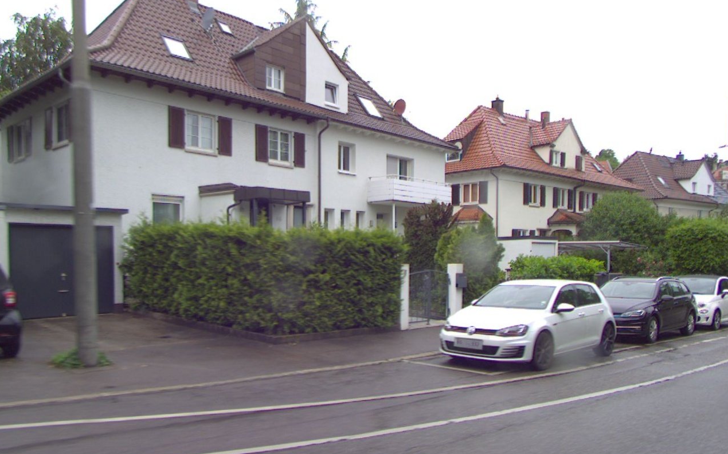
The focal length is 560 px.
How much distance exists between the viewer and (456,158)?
37.3 meters

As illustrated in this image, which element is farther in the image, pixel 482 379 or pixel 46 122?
pixel 46 122

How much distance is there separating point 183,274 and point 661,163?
187 ft

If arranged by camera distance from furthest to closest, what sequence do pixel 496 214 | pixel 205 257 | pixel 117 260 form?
pixel 496 214, pixel 117 260, pixel 205 257

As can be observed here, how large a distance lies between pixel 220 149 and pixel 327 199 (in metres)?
5.46

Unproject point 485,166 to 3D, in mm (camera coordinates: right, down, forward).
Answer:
(7211, -3406, 35191)

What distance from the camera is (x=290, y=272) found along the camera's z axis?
36.9ft

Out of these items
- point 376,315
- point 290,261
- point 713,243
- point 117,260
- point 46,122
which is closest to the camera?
point 290,261

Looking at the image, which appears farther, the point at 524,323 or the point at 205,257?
the point at 205,257

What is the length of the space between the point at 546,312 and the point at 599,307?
214 centimetres

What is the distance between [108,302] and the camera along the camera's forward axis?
1419cm

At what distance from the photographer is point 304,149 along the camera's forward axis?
903 inches

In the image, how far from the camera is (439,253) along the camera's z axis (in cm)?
1699

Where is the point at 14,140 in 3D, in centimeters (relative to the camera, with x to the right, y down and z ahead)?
(-1321, -318, 2037)

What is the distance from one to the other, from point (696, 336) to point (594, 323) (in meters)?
4.03

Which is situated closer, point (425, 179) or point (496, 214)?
point (425, 179)

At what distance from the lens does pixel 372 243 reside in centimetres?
1287

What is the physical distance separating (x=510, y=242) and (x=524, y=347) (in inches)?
745

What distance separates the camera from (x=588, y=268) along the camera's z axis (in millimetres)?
20630

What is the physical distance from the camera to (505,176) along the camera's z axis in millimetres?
35384

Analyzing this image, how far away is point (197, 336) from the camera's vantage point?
10910 millimetres

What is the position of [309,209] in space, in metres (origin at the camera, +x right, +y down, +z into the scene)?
(-2.25, -0.67, 23.01)

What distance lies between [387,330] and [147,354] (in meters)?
5.74
